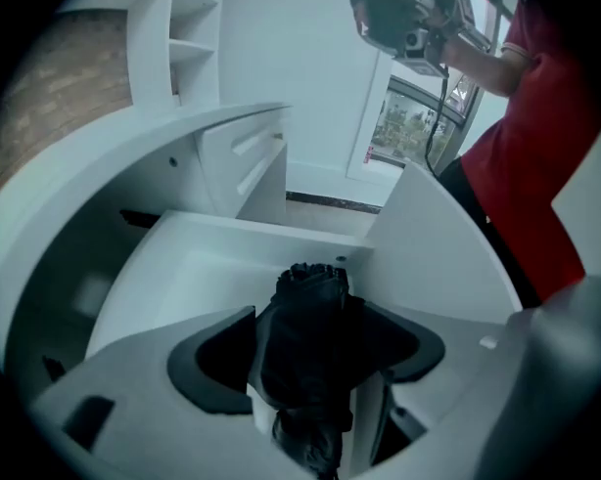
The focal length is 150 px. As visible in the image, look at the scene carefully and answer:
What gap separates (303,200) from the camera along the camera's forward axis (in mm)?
1166

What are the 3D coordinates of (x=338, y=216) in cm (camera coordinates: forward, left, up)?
(113.6, -29.8, 18.6)

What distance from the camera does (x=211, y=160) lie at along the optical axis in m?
0.173

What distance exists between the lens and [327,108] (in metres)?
0.677

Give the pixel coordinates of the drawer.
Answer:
(164,281)

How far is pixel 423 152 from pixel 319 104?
90.4 cm

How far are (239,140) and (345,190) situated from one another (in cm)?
99.4

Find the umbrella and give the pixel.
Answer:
(306, 348)

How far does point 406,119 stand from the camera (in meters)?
0.717

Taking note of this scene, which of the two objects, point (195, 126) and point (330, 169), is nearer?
point (195, 126)

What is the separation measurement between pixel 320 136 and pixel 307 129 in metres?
0.091

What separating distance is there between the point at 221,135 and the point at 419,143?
135.6 cm

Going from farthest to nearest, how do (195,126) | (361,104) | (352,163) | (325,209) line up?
(325,209) → (352,163) → (361,104) → (195,126)

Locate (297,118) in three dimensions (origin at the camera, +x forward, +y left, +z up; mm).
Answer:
(736, 24, 730)

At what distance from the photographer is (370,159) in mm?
986

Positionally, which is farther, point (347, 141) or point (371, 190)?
point (371, 190)

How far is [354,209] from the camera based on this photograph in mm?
1183

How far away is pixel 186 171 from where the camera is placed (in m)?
0.164

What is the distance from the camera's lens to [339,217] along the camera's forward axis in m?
1.133
